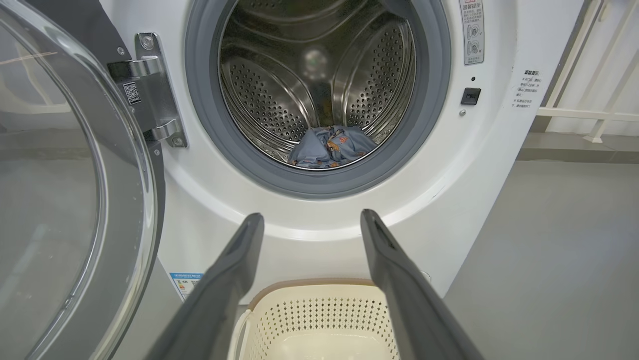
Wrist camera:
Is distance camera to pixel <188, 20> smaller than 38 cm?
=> Yes
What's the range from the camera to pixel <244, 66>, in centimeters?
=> 55.7 cm
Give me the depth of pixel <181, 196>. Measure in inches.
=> 13.9 in
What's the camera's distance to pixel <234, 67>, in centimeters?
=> 55.5 cm
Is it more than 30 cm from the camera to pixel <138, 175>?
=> No
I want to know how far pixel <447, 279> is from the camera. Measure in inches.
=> 19.4 in
